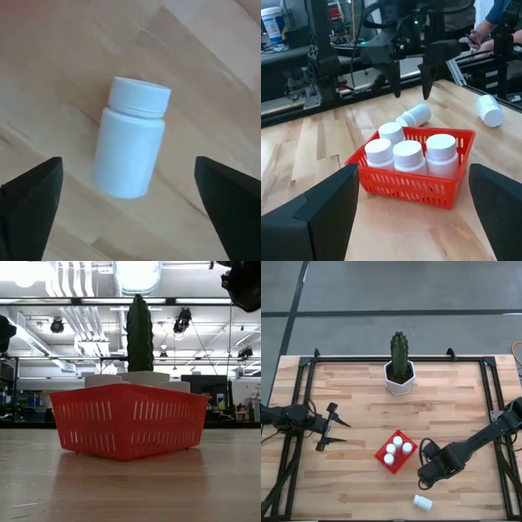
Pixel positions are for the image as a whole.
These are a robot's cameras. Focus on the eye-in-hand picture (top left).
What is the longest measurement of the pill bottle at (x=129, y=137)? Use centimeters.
7.1
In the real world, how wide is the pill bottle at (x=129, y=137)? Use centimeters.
3.8
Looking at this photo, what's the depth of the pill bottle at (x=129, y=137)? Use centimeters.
13.6
